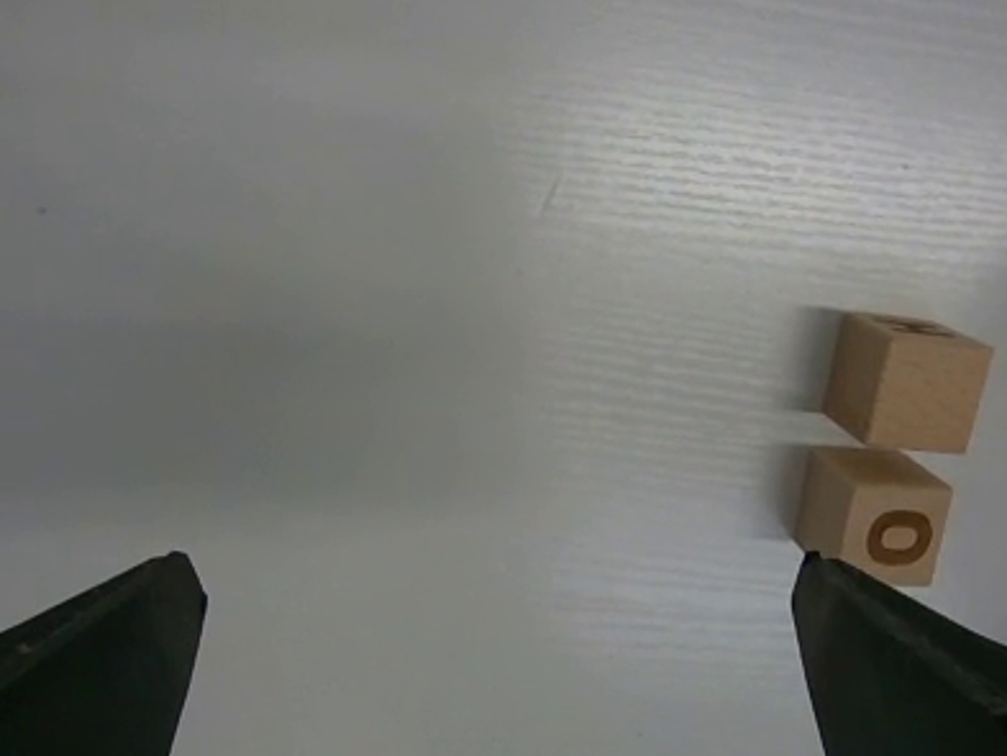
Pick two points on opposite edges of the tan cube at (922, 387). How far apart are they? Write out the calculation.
True size ≈ 3.8 cm
Opposite edges: (834, 370), (979, 399)
Apparent size = √((979 - 834)² + (399 - 370)²) = 148 px
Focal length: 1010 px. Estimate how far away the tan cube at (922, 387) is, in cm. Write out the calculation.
Distance = focal length × true size / apparent size = 1010 × 3.8 / 148 = 25.9 cm
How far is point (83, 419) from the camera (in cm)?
26.2
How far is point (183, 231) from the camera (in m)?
0.250
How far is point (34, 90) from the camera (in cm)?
23.5
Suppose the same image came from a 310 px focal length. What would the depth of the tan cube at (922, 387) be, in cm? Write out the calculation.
Distance = focal length × true size / apparent size = 310 × 3.8 / 148 = 8.0 cm
